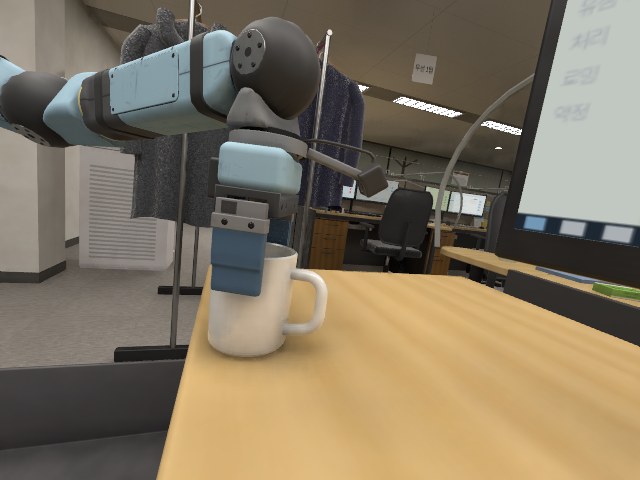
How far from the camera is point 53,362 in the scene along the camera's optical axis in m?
1.260

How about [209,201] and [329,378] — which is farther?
[209,201]

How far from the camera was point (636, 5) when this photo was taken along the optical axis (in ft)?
0.471

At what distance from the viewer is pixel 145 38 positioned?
3.962 feet

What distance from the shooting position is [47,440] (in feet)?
1.258

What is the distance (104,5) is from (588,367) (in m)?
4.433

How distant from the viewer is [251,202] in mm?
209

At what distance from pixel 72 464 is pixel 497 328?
1.932 feet

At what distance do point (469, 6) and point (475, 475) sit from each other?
121.83 inches

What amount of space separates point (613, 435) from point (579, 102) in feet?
0.811

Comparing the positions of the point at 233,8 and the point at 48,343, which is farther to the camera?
the point at 233,8

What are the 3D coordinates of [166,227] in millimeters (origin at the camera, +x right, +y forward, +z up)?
(-1388, 2590, 113)

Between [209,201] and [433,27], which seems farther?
[433,27]

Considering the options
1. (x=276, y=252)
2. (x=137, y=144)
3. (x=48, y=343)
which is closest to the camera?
(x=276, y=252)

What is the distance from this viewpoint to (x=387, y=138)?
713.1 centimetres

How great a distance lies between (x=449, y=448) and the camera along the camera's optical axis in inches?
7.35

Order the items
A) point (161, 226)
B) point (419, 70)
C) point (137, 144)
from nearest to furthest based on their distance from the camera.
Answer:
point (137, 144) < point (419, 70) < point (161, 226)

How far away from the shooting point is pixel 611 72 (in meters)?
0.150

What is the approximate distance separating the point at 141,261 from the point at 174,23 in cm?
202.0

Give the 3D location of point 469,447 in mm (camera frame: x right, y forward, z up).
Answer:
(99, 190, -137)

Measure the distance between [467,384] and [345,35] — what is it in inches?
135.44

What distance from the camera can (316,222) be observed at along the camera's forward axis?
3027 mm

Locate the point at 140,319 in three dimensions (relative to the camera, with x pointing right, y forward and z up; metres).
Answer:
(-1.083, 1.727, -0.479)
